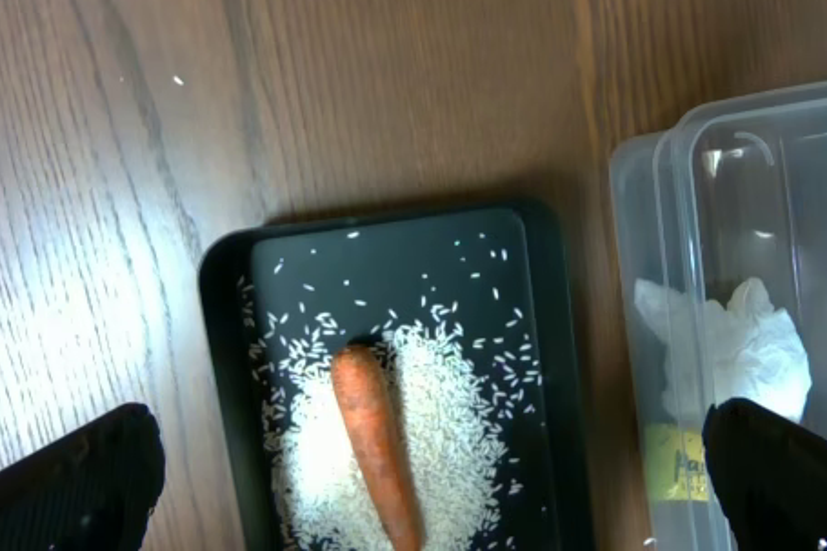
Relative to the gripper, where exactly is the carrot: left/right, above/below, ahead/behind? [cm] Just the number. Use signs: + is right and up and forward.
-3.0, -17.5, +16.6
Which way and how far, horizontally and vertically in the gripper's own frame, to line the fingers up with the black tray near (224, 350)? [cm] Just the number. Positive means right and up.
-11.1, -13.0
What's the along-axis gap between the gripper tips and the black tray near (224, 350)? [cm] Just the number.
18.7
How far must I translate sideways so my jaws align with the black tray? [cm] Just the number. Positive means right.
-11.1
